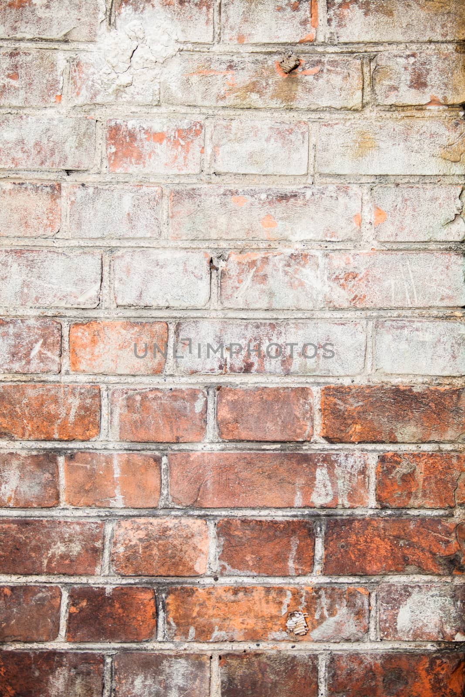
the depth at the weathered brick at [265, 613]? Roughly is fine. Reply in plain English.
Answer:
Somewhere near 88 cm.
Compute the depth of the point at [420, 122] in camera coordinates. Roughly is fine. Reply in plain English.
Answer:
Around 89 cm.
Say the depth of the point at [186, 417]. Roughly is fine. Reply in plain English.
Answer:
I'd say 88 cm.
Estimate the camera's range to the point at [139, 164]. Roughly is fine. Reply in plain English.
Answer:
Maybe 88 cm.
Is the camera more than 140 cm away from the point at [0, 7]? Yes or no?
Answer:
No
